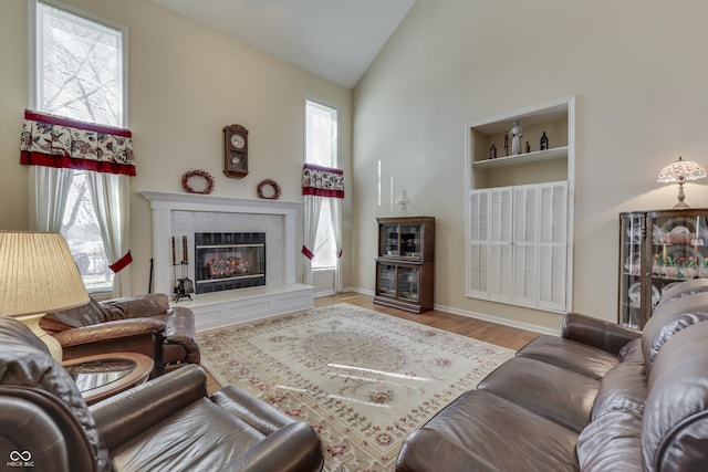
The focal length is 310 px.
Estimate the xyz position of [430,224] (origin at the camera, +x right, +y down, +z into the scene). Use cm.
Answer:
(118, -17, 475)

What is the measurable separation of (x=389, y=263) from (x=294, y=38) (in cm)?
386

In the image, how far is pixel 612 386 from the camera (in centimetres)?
121

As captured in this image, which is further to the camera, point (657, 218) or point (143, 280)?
point (143, 280)

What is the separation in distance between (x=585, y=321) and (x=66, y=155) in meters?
4.99

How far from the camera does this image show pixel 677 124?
115 inches

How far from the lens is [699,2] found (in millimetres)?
2822

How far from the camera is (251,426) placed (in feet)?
4.12

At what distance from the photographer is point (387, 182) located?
5531 millimetres

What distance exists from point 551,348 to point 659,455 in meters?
1.55

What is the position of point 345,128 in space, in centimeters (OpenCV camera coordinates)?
(-16, -209, 605)

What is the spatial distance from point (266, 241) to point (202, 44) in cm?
291

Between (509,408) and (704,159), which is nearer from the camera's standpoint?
(509,408)

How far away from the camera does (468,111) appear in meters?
4.37

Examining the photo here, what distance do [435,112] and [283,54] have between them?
2618 millimetres

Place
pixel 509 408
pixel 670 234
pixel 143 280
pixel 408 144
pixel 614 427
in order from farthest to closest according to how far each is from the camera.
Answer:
pixel 408 144
pixel 143 280
pixel 670 234
pixel 509 408
pixel 614 427

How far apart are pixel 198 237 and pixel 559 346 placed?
420 centimetres

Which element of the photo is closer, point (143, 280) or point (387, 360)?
point (387, 360)

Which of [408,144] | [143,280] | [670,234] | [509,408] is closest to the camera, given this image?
[509,408]

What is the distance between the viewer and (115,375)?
5.19 ft

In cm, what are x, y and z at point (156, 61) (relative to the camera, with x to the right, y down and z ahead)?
(-250, -221, 392)

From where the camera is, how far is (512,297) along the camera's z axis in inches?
156

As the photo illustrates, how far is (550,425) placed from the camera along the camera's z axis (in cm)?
125
